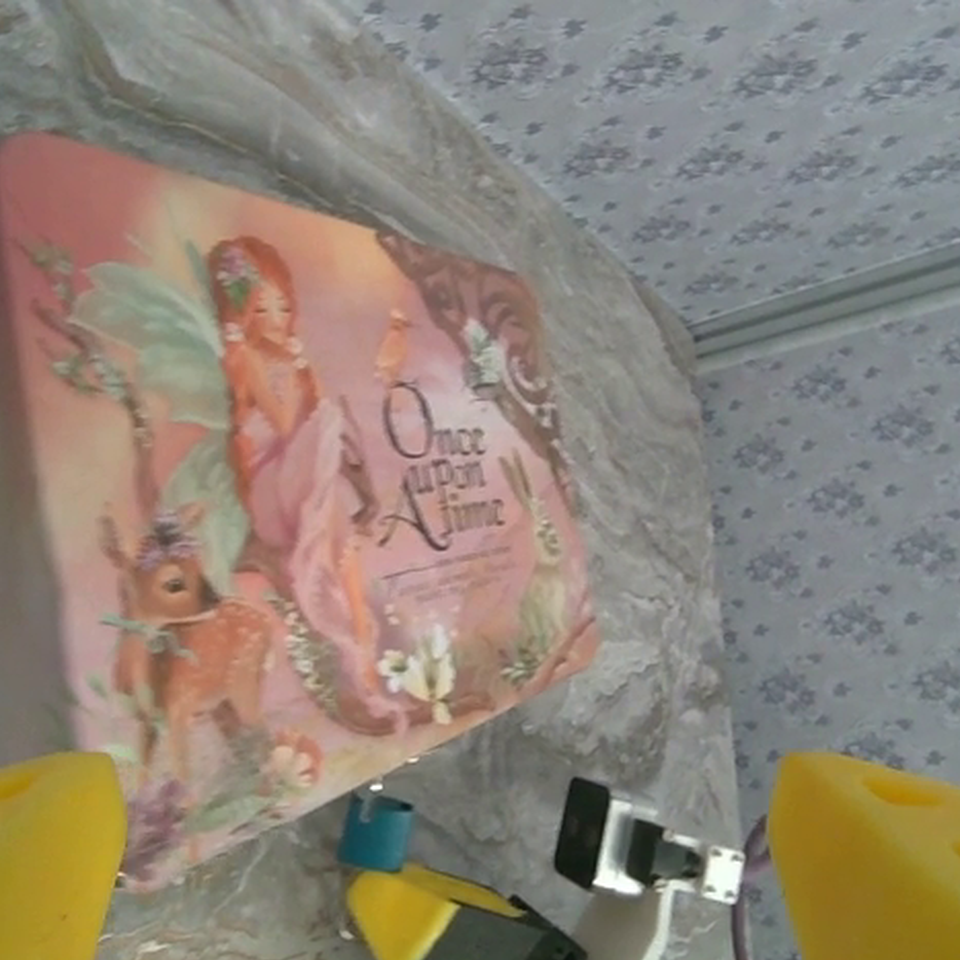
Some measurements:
Lining up the fingers on the tiny teal padlock at (x=375, y=837) means moving them 2.5 centimetres to the left and 17.9 centimetres down.
The Euclidean distance from the gripper fingertips to the pink illustrated rectangular box at (x=243, y=539) is 13.7 centimetres.
The fingertips would come level with the tiny teal padlock at (x=375, y=837) after a forward move of 15.1 centimetres.
